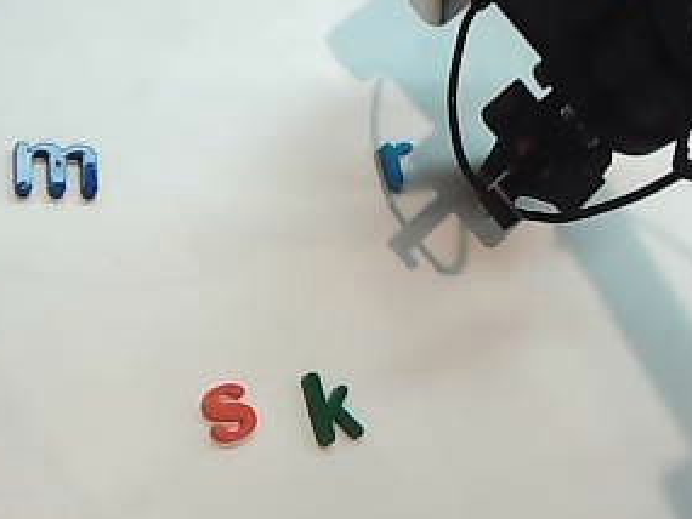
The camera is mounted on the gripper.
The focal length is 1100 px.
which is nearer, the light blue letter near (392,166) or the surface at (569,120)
The surface at (569,120) is closer.
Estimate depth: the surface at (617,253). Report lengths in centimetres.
I'd estimate 57.4 cm.
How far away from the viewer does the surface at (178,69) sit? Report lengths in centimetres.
Maybe 51.5 cm.
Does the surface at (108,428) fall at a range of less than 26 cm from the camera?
no
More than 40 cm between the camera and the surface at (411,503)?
yes
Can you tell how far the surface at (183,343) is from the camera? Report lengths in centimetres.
The camera is 47.0 cm from the surface at (183,343).
